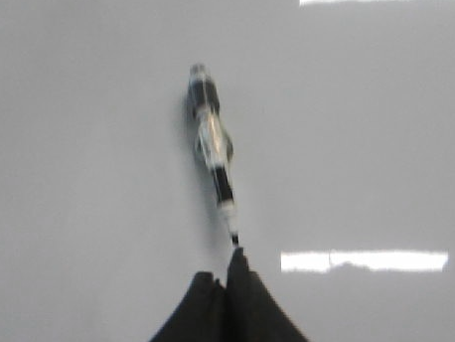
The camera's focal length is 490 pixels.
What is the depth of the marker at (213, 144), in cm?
38.5
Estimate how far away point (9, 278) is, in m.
0.382
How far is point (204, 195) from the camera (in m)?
0.388
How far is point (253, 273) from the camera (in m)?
0.120
